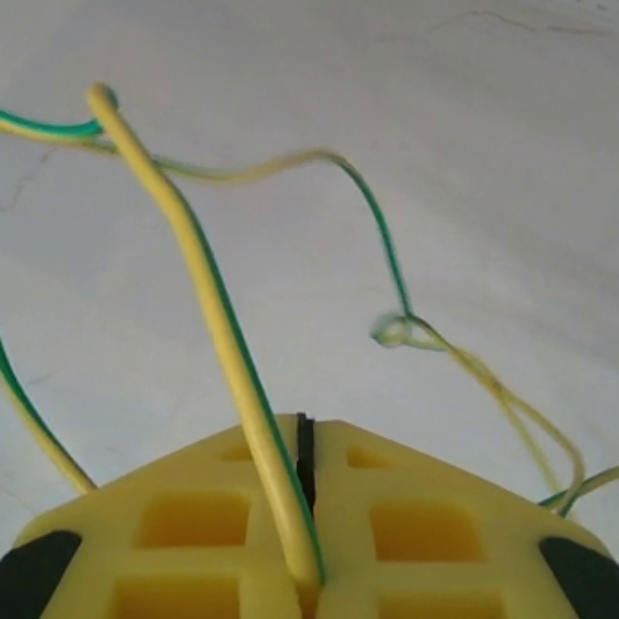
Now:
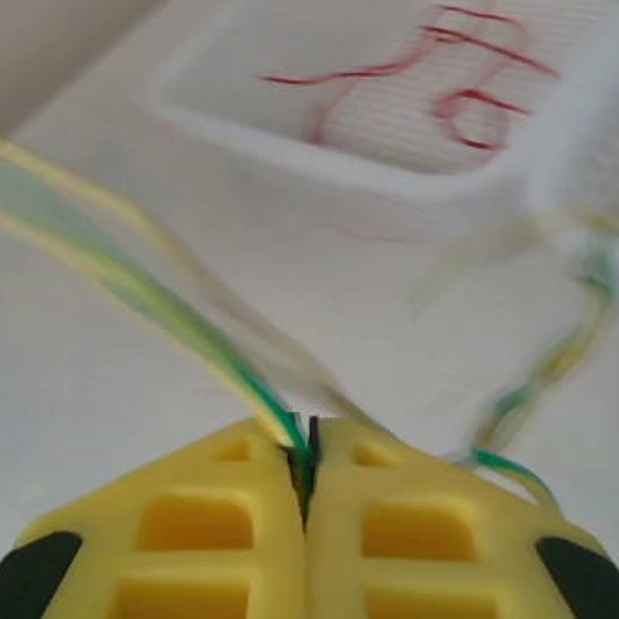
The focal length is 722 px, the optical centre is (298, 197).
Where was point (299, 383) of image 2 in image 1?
[475, 197]
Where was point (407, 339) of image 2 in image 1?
[605, 147]
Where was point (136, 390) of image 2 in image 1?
[278, 205]
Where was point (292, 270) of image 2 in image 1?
[447, 66]
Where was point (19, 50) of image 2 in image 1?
out of view
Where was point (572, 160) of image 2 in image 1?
out of view
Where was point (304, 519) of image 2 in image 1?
on the gripper
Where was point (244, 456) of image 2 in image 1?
on the gripper
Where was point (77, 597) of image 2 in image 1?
on the gripper
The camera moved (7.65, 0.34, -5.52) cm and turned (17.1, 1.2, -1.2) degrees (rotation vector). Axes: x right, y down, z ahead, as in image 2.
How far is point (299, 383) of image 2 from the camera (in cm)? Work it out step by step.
In image 1: (475, 197)
Lens distortion: small
Without the rotation = (475, 197) rotated by (-17.1, -1.2, 1.2) degrees = (464, 422)
Disparity in x = 464 - 299 = 165 px
Pixels from centre = 464 - 298 = 166 px
Depth = (focal length × move right - pixels from centre × move ahead) / disparity = (722 × 7.65 - 166 × (-5.52)) / 165 = (5523.3 - (-916.32)) / 165 = 6439.62 / 165 = 39.0 cm
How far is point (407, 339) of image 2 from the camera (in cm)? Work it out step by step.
In image 1: (605, 147)
Lens distortion: small
Without the rotation = (605, 147) rotated by (-17.1, -1.2, 1.2) degrees = (594, 372)
Disparity in x = 594 - 407 = 187 px
Pixels from centre = 594 - 298 = 296 px
Depth = (focal length × move right - pixels from centre × move ahead) / disparity = (722 × 7.65 - 296 × (-5.52)) / 187 = (5523.3 - (-1633.92)) / 187 = 7157.22 / 187 = 38.3 cm
